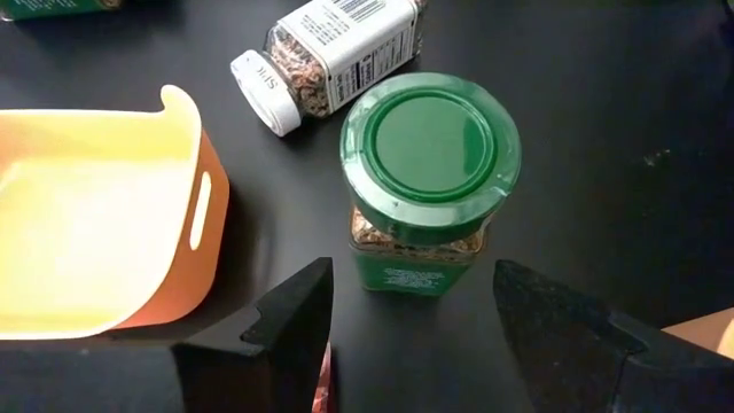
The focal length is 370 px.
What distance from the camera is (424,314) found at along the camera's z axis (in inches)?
7.13

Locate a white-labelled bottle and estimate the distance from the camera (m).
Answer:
(327, 56), 0.185 m

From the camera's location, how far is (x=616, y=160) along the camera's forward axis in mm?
210

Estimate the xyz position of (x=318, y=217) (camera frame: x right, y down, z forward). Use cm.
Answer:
(-2.8, 0.4, 20.0)

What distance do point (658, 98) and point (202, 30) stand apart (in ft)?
0.970

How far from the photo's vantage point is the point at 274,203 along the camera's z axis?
203 millimetres

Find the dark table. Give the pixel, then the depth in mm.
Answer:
[621,149], 212 mm

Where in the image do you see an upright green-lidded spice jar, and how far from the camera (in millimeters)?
(427,182), 88 millimeters

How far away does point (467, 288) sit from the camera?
7.30 inches

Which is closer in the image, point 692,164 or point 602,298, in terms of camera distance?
point 602,298

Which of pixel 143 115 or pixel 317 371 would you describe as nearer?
pixel 317 371

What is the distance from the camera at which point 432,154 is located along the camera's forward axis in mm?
91

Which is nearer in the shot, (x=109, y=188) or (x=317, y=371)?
(x=317, y=371)

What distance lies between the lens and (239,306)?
0.604ft

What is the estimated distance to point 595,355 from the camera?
62mm

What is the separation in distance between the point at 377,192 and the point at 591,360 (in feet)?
0.175

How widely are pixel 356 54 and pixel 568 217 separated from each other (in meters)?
0.142

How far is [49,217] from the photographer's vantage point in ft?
0.649

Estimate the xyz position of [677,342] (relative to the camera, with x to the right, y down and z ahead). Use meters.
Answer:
(0.050, 0.022, 0.060)

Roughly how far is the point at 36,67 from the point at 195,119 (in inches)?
7.17

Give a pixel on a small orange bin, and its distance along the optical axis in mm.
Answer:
[109,224], 196 mm
